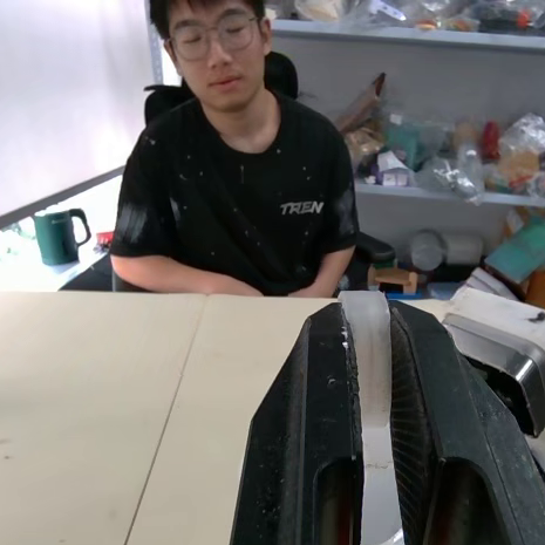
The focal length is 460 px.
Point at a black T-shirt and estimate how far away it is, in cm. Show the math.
Position in the image: (238, 189)
Opposite edges: (130, 158), (356, 217)
Size in the image = sqrt((356 - 130)**2 + (217 - 158)**2) = 234 px
Real size ~ 44.3 cm
Depth = focal length * real size / size in the image = 460 * 44.3 / 234 = 87.1 cm
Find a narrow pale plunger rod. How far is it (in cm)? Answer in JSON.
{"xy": [368, 388], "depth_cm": 9.3}
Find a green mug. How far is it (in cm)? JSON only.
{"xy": [58, 237], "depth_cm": 137.8}
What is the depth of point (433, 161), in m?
1.561
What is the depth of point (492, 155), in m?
1.606
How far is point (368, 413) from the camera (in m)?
0.095
